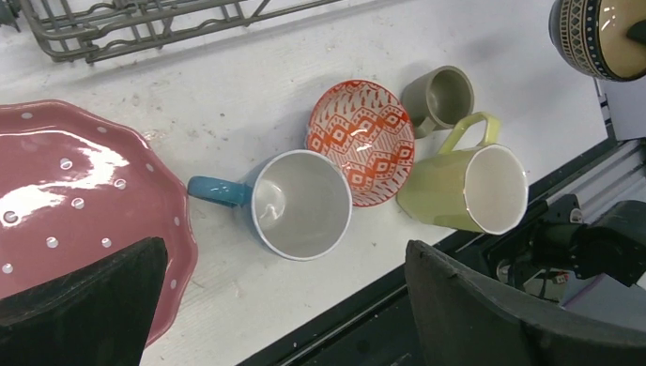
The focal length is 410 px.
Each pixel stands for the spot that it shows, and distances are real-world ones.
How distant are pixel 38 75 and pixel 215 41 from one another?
0.149 m

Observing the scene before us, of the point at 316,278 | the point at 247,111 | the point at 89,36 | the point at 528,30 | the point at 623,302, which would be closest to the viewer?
the point at 89,36

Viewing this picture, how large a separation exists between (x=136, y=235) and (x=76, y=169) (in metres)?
0.062

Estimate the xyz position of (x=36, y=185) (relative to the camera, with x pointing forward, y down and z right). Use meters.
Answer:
(0.263, 0.001, -0.195)

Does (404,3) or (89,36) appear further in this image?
(404,3)

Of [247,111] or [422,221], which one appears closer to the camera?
[247,111]

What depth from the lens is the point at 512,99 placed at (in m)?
0.566

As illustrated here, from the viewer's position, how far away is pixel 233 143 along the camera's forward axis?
382 millimetres

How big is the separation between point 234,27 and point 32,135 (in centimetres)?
20.3

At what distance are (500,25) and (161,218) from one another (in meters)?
0.502

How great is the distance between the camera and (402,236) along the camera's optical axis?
0.471 m

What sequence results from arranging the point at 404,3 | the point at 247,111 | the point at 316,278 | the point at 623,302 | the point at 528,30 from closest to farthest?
the point at 247,111 < the point at 316,278 < the point at 404,3 < the point at 528,30 < the point at 623,302

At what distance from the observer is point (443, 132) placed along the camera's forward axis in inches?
19.87

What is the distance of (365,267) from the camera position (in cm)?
44.7

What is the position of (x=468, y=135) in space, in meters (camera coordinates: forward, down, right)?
(0.525, -0.059, 0.182)

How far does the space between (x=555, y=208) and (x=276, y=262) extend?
0.424 m

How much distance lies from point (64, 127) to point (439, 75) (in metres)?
0.364

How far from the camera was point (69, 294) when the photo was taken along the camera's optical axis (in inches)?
3.37

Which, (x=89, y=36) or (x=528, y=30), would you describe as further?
(x=528, y=30)

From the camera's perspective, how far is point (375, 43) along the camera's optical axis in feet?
1.519

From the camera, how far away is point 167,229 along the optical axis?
11.64 inches

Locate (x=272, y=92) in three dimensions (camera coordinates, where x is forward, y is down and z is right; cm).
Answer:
(40.3, -8.9, -5.0)

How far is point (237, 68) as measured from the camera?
0.386 metres
